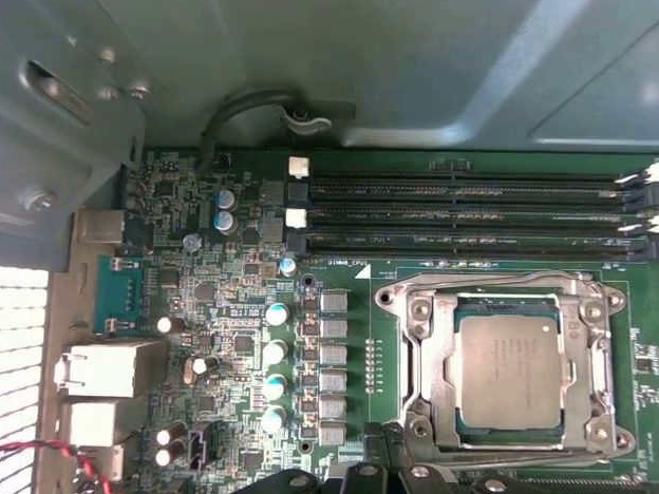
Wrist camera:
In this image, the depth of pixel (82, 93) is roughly 11.0 cm.
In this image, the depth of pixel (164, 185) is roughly 18.0 cm.
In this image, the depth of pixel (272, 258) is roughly 17.5 cm.
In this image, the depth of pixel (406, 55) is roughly 12.1 cm.
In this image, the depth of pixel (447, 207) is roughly 17.5 cm.
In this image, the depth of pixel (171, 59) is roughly 11.9 cm.
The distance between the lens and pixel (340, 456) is 16.5 cm.
